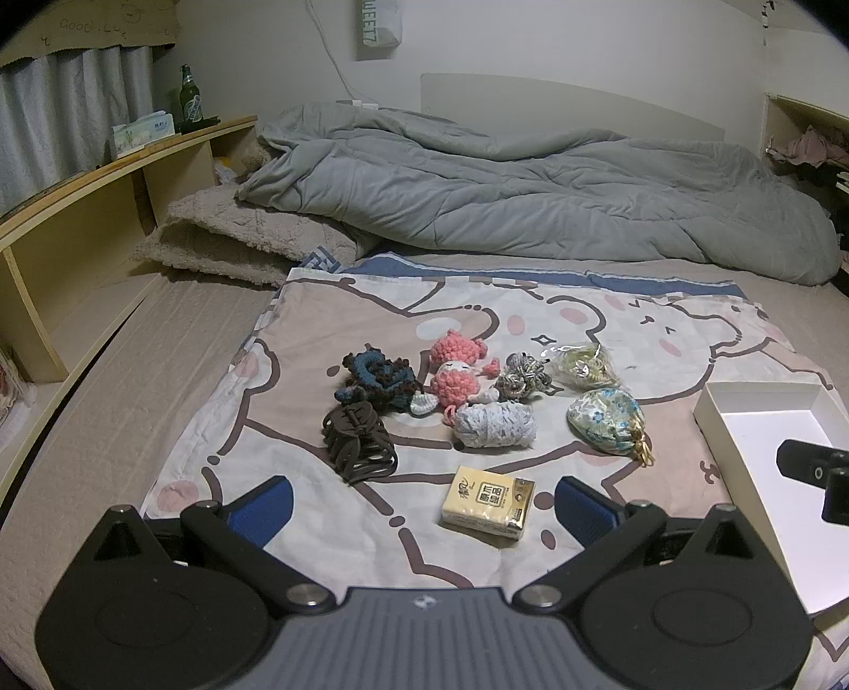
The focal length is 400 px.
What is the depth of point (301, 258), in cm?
68.4
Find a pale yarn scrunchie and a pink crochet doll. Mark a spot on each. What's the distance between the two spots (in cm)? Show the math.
Pale yarn scrunchie: at (496, 425), depth: about 38.5 cm
Pink crochet doll: at (452, 348), depth: about 48.0 cm
Offset across the image: about 9.3 cm
Depth offset = 48.0 - 38.5 = 9.5 cm
Total distance = sqrt(offset across the image^2 + depth offset^2) = sqrt(9.3^2 + 9.5^2) = 13.3 cm
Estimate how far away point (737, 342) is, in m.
0.535
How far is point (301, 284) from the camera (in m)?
0.611
